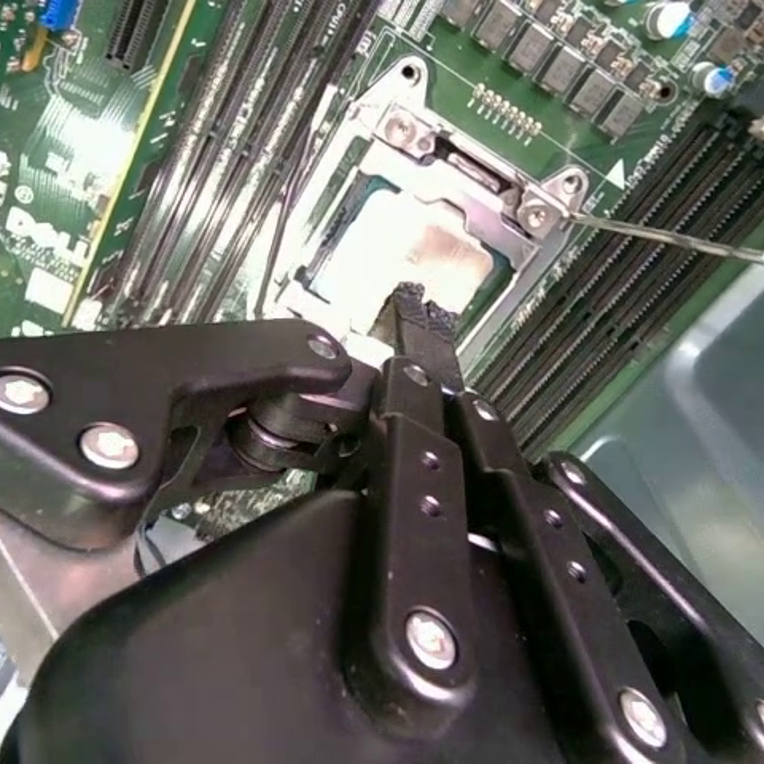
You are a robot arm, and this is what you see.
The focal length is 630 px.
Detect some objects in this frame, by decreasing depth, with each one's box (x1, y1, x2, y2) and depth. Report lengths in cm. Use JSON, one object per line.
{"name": "black memory slot", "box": [169, 0, 350, 318], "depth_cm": 16.4}
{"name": "blue-topped capacitor", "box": [691, 62, 735, 99], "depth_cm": 16.0}

